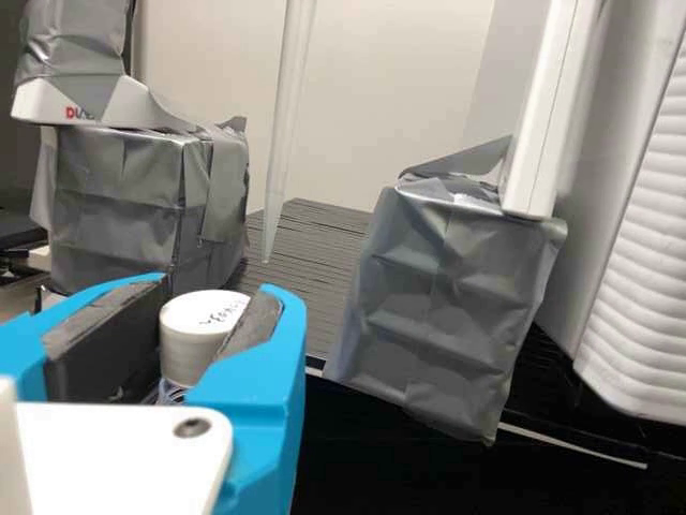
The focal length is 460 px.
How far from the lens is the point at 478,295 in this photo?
0.723 feet

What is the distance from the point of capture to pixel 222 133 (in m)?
0.34

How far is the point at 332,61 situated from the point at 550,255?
61.9 cm

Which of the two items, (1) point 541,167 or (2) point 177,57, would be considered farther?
(2) point 177,57

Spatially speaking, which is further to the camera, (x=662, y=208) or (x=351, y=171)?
(x=351, y=171)

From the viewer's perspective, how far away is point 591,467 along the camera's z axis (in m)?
0.26

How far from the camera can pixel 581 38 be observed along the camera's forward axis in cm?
19.3

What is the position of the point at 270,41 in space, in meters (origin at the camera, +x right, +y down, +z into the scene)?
(-0.109, -0.330, 0.716)

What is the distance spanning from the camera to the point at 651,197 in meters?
0.20

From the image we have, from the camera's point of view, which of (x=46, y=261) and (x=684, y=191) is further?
(x=46, y=261)

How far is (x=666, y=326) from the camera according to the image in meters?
0.19

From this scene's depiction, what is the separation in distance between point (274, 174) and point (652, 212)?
16.7 cm

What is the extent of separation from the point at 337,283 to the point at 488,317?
20.9 cm

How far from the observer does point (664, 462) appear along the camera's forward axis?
251mm

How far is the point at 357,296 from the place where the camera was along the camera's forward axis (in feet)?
0.78

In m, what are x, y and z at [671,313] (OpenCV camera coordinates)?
(0.129, 0.022, 0.186)

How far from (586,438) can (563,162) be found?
0.16 meters

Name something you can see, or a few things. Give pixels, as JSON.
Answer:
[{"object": "white cap", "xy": [204, 312]}]
